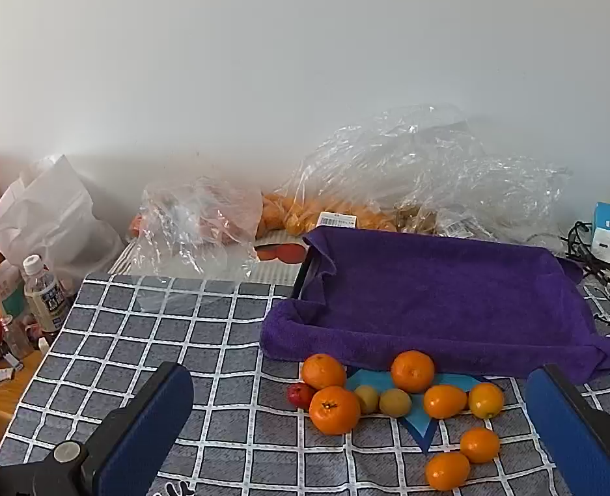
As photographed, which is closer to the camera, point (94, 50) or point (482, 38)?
point (482, 38)

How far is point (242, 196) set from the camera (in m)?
0.582

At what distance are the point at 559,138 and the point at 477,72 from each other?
0.653 ft

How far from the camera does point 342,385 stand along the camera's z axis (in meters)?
0.338

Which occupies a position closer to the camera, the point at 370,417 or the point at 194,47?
the point at 370,417

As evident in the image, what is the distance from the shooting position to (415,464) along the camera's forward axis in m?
0.283

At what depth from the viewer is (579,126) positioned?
571 millimetres

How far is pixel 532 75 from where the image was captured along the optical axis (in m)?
0.543

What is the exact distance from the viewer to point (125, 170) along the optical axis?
686mm

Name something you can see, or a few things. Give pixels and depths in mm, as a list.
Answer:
- bottle (45,295): 496 mm
- white bag (48,217): 555 mm

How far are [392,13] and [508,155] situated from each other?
0.289m

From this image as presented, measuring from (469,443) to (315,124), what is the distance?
51.2 centimetres

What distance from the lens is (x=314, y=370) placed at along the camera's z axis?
1.111 feet

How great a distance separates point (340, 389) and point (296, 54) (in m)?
0.491

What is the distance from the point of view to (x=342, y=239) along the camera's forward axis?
0.538 meters

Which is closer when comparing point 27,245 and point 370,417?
point 370,417

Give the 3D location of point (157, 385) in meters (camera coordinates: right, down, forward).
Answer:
(-0.038, 0.034, 0.092)

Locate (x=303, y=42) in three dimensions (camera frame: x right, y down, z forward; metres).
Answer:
(-0.010, -0.316, 0.563)
